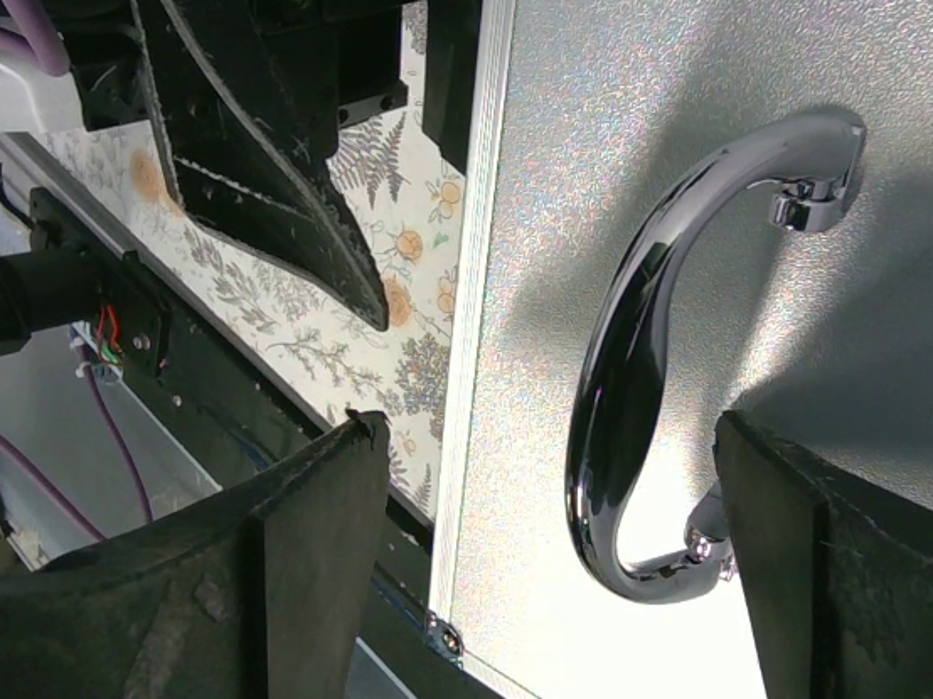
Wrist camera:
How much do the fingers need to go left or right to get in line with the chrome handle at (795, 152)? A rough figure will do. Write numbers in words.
right by four centimetres
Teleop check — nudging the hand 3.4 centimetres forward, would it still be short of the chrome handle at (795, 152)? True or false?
false
